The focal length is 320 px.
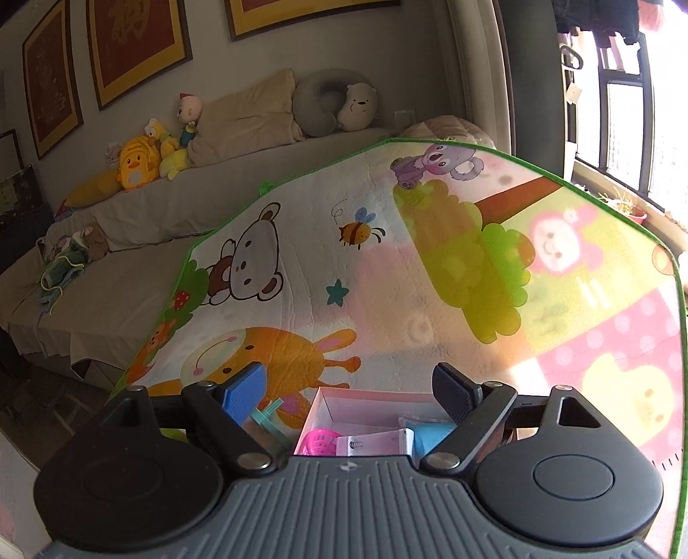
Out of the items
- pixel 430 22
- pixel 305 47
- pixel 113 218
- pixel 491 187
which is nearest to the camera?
pixel 491 187

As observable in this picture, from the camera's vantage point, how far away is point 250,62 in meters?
1.033

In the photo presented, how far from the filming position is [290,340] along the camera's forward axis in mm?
507

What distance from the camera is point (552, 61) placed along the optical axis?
2.107 feet

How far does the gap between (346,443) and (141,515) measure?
11.07 inches

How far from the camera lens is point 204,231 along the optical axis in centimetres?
123.0

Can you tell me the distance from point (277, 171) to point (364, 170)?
0.589m

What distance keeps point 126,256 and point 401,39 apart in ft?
4.910

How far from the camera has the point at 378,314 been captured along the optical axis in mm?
477

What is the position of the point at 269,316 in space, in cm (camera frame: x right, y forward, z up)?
(-14.5, 58.1, -4.9)

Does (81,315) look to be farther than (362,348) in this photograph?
Yes

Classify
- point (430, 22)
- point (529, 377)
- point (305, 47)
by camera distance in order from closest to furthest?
point (529, 377) < point (430, 22) < point (305, 47)

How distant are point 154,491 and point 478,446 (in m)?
0.066

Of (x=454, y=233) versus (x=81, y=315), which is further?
(x=81, y=315)

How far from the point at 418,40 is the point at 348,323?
1.105 meters

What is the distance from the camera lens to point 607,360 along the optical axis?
11.00 inches

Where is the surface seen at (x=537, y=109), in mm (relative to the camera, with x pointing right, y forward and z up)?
(570, 733, 544)

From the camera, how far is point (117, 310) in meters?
0.843

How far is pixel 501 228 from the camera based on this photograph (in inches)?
15.66

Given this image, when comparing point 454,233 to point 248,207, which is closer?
point 454,233

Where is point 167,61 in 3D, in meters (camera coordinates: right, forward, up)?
(-0.842, 1.025, 1.058)

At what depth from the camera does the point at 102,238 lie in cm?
130.3

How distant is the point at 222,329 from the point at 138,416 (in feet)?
1.783
